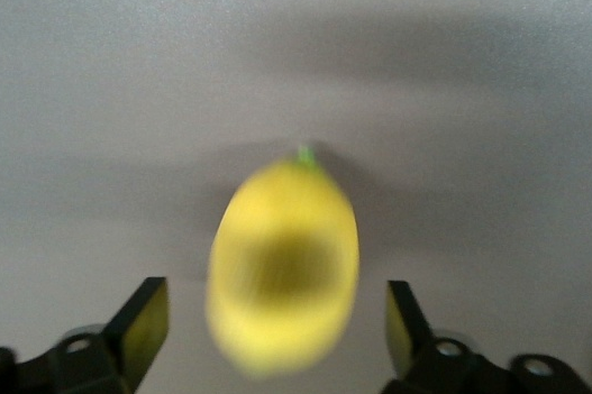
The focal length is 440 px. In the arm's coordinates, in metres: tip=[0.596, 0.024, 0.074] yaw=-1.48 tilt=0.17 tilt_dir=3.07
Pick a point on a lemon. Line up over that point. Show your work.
Lemon: at (284, 249)
Spot straight below the gripper: (280, 287)
Offset right in the image ≈ 0.002 m
Offset up in the image ≈ 0.013 m
Image right, in the arm's axes = (cos(yaw), sin(yaw)) = (cos(-1.48), sin(-1.48)) = (0.091, -0.996)
Image up, in the arm's axes = (-sin(yaw), cos(yaw)) = (0.996, 0.091)
Move = offset right * image right + offset up * image up = 0.002 * (0.091, -0.996) + 0.013 * (0.996, 0.091) = (0.013, -0.001) m
Goal = tip + move = (0.596, 0.024) + (0.013, -0.001) = (0.609, 0.023) m
Distance to move = sqrt(0.013^2 + (-0.001)^2) = 0.013 m
Lined up already (within 0.02 m)? 0.013 < 0.02, so yes
